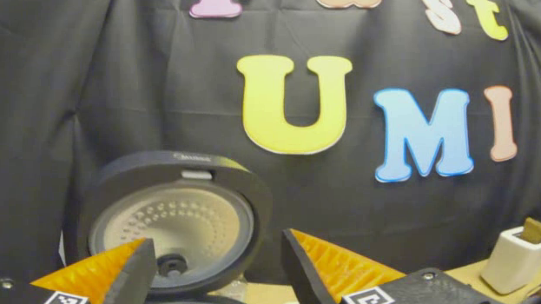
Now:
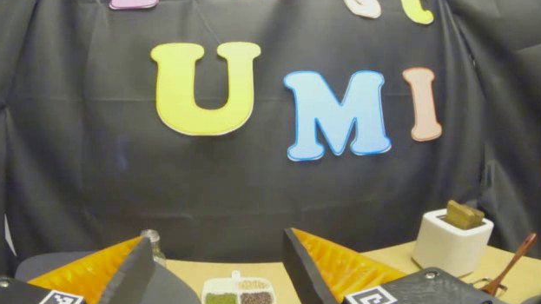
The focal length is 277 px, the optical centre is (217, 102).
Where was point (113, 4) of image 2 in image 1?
[193, 12]
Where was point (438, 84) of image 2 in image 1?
[515, 103]
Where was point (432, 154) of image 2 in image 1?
[507, 174]
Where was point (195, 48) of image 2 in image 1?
[284, 61]
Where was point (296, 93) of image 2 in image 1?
[386, 111]
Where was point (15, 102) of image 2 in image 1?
[85, 109]
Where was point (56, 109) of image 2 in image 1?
[133, 119]
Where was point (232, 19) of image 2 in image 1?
[319, 32]
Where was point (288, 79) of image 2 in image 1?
[378, 96]
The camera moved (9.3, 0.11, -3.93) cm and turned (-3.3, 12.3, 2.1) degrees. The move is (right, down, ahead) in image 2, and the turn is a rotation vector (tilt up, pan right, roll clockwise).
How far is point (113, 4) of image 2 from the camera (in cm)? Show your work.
Match in image 1: (193, 12)
Lens distortion: too large to triangulate
Estimated depth ≈ 92.7 cm
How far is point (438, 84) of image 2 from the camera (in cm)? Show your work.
Match in image 1: (515, 103)
Lens distortion: too large to triangulate
Estimated depth ≈ 83.3 cm
